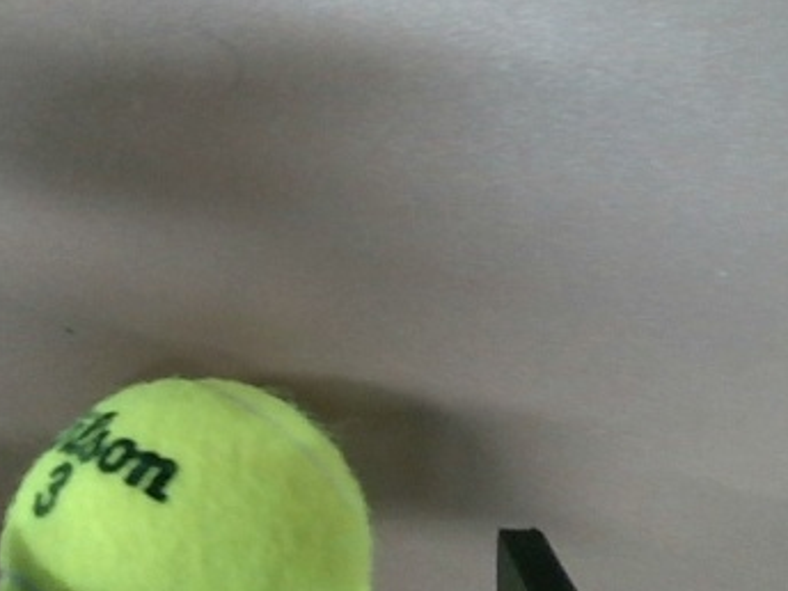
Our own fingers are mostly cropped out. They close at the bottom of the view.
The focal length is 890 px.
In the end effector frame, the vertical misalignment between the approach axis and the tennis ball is 0.6 inches up.
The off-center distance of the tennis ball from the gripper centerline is 0.3 inches to the left.
